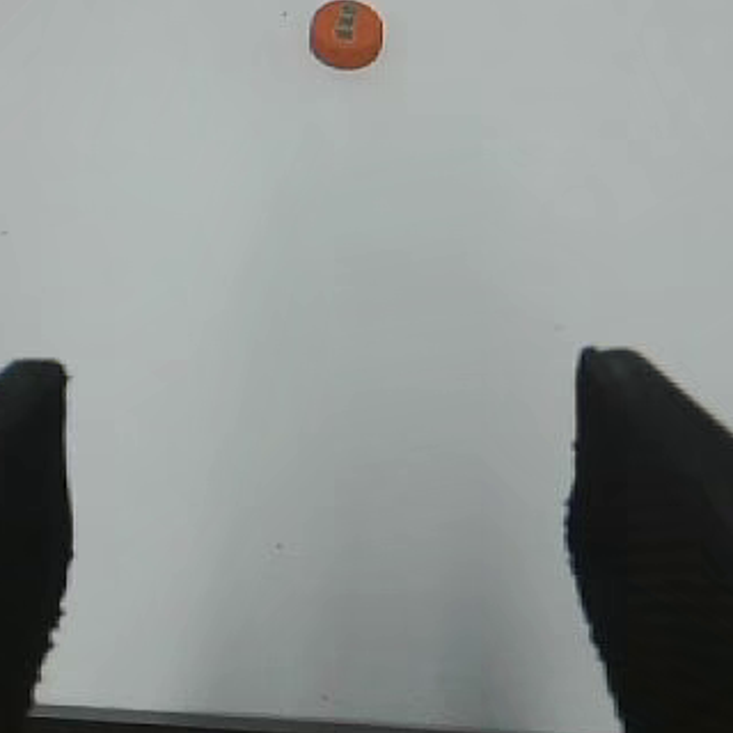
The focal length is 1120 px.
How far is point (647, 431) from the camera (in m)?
0.099
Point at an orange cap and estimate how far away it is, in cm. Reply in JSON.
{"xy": [347, 33], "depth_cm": 44.2}
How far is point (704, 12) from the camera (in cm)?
48.8
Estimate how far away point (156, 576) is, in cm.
32.6
